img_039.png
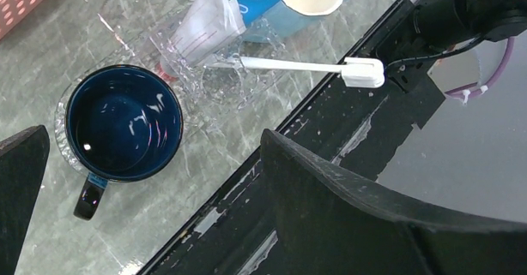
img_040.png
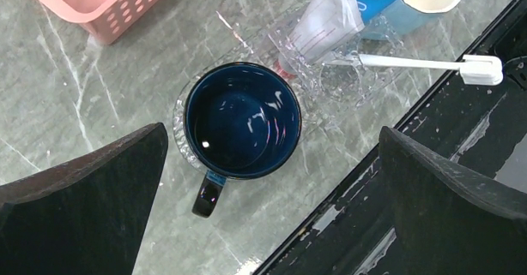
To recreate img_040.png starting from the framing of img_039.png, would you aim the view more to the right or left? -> left
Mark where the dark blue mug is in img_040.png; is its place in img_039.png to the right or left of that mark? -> left
